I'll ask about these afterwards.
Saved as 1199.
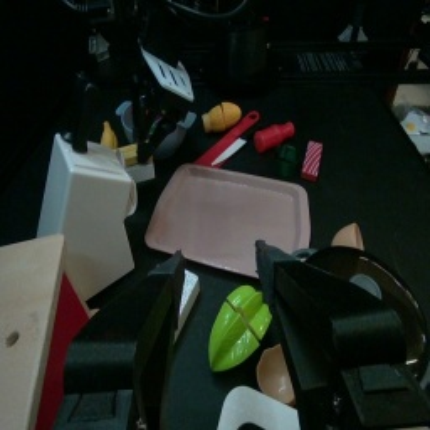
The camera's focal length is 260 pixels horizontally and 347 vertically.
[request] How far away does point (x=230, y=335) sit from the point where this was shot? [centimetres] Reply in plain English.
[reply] Around 28.1 centimeters.
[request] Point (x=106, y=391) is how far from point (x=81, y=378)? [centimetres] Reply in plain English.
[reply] Looks like 0.7 centimeters.
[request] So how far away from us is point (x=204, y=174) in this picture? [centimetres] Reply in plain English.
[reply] Its depth is about 49.6 centimeters.
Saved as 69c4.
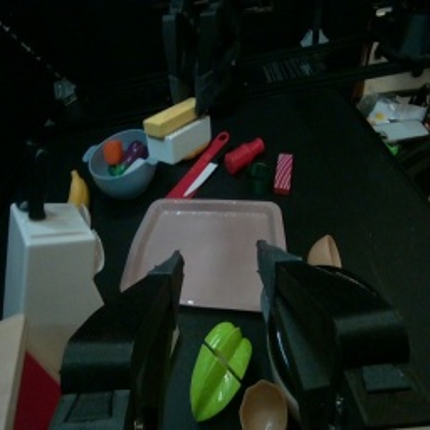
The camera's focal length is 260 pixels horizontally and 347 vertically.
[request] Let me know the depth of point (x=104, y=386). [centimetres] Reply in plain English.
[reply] About 6.9 centimeters.
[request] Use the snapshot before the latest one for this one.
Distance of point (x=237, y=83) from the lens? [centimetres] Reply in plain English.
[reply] Its depth is about 69.9 centimeters.
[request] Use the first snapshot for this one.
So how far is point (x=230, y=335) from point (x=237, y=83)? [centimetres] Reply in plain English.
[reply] About 55.5 centimeters, straight-line.
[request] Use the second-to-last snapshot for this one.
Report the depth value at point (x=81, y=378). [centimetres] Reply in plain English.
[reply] 6.8 centimeters or so.
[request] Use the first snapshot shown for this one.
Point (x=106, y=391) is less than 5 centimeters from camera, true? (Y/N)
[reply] N
